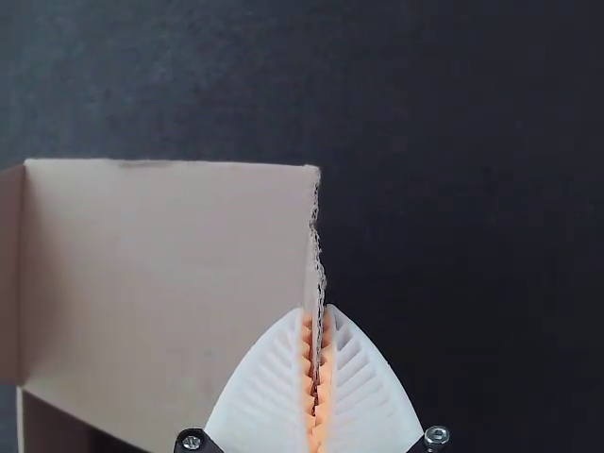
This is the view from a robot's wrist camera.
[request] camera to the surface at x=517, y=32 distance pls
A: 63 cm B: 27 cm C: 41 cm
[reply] B
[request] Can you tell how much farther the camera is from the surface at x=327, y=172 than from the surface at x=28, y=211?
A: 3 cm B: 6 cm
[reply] B
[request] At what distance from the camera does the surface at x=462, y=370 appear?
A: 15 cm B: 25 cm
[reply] B
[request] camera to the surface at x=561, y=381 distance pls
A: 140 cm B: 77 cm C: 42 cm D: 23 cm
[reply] D
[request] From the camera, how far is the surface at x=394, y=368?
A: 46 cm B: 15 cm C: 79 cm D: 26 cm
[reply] D
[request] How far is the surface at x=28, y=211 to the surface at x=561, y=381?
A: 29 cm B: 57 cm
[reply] A
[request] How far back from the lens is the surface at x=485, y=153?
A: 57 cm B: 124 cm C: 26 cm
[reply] C
